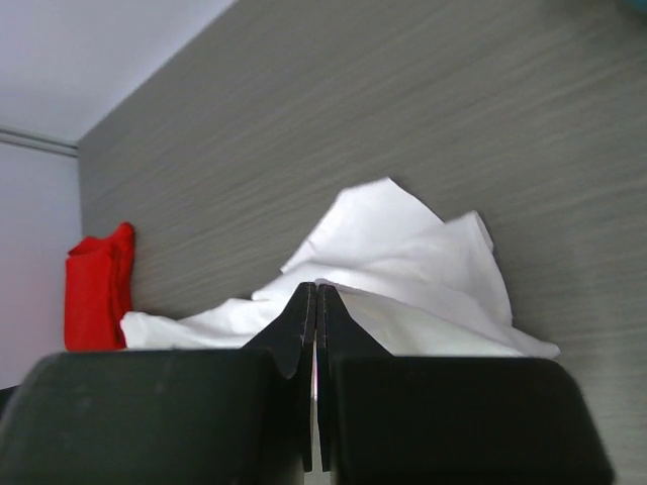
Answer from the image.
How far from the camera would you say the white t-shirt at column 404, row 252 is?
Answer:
38.6 cm
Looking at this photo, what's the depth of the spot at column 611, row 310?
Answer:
29.3 cm
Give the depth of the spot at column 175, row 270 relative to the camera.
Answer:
62.4 cm
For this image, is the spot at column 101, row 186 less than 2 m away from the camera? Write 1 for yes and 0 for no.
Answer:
1
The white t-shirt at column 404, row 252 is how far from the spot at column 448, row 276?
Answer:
5.5 cm
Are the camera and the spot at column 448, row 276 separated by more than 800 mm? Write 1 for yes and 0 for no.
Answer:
0
